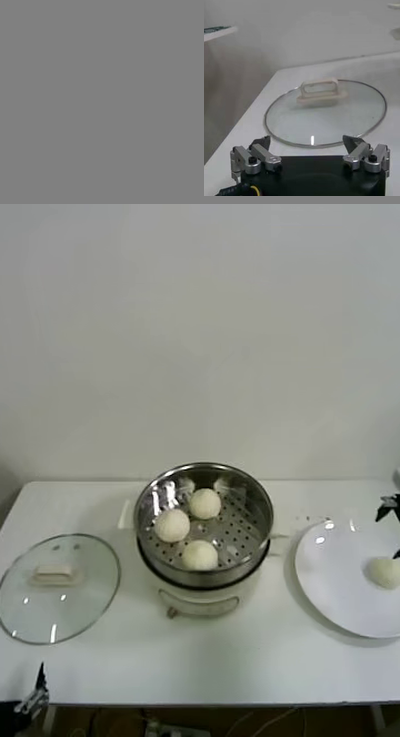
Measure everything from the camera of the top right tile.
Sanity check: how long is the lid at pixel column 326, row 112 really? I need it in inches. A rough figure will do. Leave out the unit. 11
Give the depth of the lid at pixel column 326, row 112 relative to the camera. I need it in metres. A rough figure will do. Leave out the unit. 0.41
